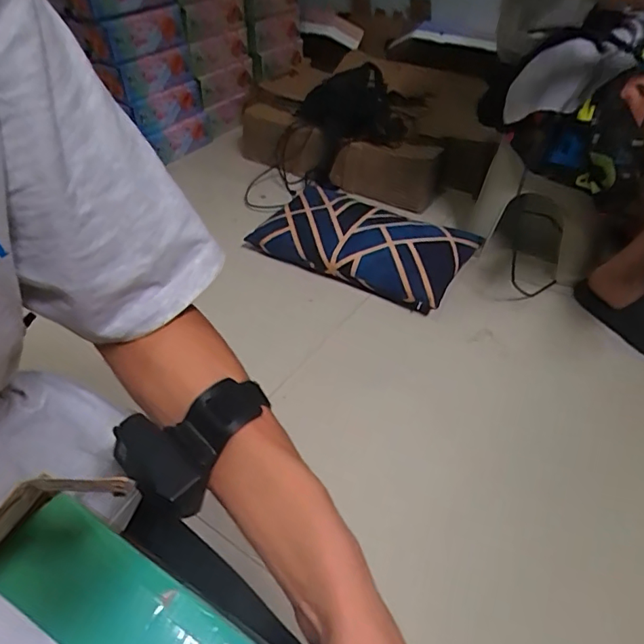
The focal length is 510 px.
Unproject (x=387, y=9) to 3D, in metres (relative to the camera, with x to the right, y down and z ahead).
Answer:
(0.218, -1.040, 1.712)

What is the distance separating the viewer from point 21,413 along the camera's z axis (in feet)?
1.313

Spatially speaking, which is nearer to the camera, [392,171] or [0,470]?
[0,470]

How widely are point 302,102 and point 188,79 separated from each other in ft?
1.052

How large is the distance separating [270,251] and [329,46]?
104.7cm

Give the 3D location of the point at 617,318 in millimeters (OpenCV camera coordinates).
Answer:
(577, -6, 1003)

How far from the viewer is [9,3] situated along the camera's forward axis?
0.711 ft

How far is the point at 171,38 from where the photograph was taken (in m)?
1.329

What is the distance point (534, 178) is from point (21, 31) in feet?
3.243

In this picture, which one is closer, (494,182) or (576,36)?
(576,36)

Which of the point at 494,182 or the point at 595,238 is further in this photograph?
the point at 595,238

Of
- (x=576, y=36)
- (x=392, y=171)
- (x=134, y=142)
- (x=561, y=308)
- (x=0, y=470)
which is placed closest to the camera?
(x=134, y=142)

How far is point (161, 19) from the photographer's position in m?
1.300

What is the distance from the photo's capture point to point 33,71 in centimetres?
23.1

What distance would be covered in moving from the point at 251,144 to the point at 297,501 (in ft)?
4.283

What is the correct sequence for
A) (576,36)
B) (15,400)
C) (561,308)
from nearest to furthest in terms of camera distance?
(15,400) < (576,36) < (561,308)

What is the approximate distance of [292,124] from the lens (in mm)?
1335

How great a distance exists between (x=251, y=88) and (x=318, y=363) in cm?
95.3

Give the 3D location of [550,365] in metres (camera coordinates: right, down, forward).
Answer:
(0.439, 0.084, 0.989)

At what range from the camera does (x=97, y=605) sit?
26.3 centimetres

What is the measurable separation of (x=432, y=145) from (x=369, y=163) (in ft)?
0.520

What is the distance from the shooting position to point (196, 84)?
4.727 ft

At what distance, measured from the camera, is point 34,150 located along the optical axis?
247 mm
